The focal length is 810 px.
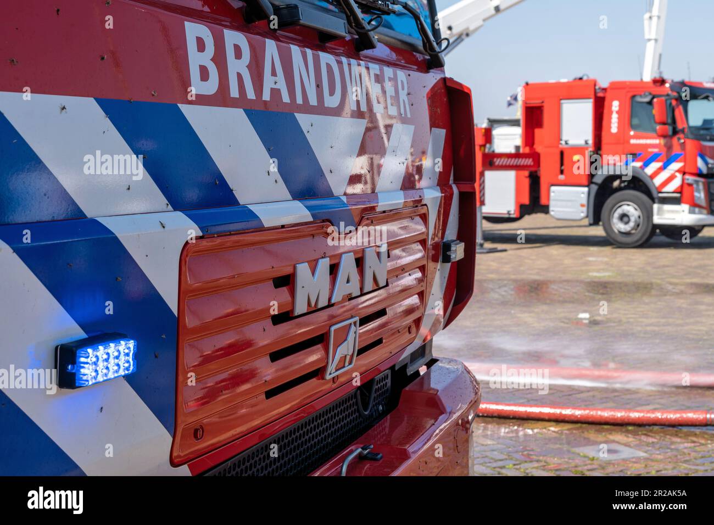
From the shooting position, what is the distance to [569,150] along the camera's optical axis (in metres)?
14.9

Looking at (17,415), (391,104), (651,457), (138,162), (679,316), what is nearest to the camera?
(17,415)

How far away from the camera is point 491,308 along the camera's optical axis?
9117 mm

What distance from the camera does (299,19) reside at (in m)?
2.20

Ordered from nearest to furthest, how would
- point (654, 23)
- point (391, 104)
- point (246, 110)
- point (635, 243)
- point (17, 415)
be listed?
point (17, 415)
point (246, 110)
point (391, 104)
point (635, 243)
point (654, 23)

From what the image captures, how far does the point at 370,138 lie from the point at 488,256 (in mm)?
11452

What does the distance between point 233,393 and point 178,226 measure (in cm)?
47

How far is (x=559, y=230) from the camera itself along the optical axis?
1825cm

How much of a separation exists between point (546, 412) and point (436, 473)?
2365 millimetres

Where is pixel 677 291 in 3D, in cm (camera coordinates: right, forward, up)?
(393, 997, -36)

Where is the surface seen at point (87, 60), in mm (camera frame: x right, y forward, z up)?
(-526, 1585, 394)

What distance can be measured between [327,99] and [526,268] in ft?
34.0

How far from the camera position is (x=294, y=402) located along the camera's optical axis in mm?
2291

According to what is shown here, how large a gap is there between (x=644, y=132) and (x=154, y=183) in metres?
13.7

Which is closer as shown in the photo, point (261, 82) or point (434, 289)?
point (261, 82)

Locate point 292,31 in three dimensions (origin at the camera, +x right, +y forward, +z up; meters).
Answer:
(-0.18, 2.32, 0.66)

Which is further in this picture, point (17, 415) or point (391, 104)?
point (391, 104)

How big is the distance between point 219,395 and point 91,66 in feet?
2.69

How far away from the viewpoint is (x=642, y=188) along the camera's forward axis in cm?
1451

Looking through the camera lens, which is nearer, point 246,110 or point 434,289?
point 246,110

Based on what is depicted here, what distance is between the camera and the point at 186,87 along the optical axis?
1.86m

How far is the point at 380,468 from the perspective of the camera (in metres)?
2.55

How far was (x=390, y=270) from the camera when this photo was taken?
2.81 meters
